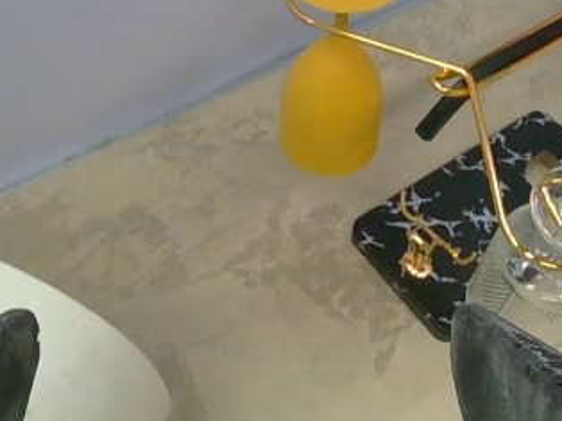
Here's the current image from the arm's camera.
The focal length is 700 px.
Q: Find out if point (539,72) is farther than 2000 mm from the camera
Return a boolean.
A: false
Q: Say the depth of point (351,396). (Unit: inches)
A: 22.8 in
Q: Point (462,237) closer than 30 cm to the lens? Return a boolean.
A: false
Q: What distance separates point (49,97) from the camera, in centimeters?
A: 64.5 cm
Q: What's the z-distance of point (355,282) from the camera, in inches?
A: 25.1 in
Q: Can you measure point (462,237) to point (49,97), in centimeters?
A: 40.5 cm
